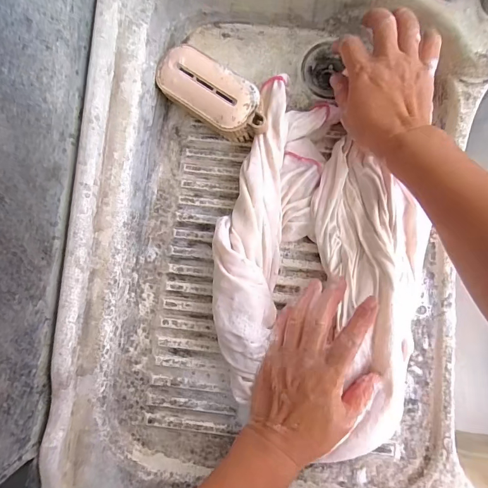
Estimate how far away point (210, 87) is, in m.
0.376
